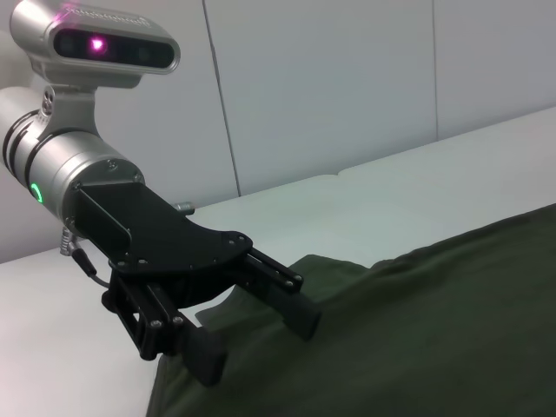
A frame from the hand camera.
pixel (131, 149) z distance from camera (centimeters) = 76
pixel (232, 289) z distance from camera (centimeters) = 54
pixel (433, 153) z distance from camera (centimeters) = 88
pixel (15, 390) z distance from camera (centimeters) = 44
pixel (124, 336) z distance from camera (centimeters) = 49
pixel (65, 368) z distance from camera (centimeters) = 46
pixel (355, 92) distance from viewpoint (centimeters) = 87
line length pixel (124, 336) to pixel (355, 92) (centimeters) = 56
